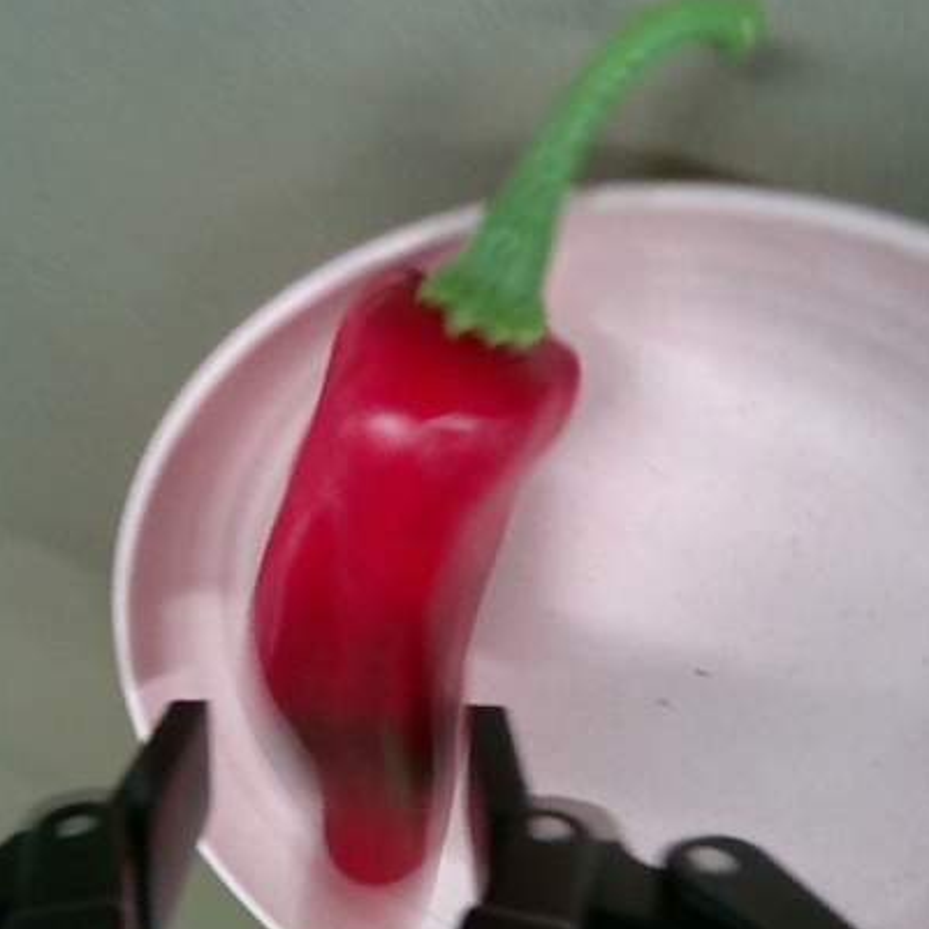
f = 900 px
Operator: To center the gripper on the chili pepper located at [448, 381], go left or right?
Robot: The answer is right.
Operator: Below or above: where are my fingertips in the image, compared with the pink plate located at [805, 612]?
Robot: The fingertips appear below the pink plate located at [805, 612] in the image.
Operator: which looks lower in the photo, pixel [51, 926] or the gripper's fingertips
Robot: Pixel [51, 926] is lower in the photo.
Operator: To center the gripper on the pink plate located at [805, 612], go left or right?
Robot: The answer is right.
